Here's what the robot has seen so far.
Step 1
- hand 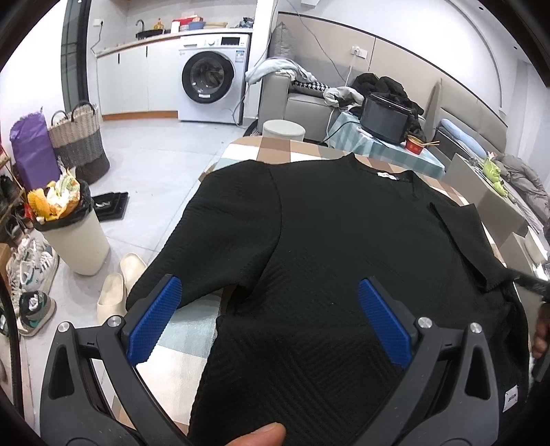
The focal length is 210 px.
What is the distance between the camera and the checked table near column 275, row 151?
49.9 centimeters

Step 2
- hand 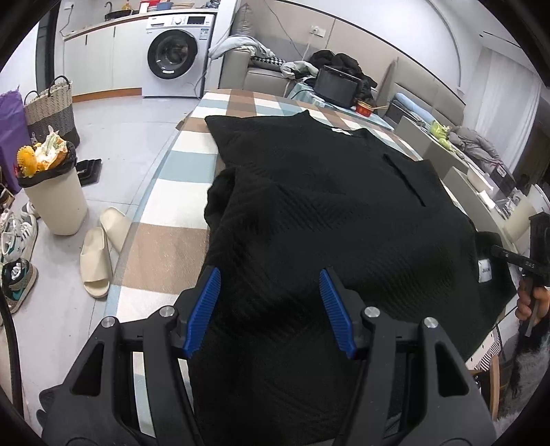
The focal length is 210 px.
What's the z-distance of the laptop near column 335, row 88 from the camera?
115.4 centimeters

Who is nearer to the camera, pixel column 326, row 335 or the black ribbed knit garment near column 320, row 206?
pixel column 326, row 335

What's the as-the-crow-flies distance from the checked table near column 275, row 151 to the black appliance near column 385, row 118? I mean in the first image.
89.5 centimeters

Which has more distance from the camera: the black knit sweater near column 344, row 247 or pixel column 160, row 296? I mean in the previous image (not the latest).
the black knit sweater near column 344, row 247

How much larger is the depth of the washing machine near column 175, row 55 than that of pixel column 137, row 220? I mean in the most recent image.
139.5 centimeters

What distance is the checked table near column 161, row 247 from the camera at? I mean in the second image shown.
19.2 centimeters

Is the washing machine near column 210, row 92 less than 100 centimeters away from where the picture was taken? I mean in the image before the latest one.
nope

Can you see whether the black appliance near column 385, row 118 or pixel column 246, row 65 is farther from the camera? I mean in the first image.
pixel column 246, row 65

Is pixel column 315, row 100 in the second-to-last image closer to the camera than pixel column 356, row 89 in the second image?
nope

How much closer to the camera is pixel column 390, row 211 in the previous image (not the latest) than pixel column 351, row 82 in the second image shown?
75.1 centimeters

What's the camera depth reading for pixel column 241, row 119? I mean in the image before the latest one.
206.0 centimeters

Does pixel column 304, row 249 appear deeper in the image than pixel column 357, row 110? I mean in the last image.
nope

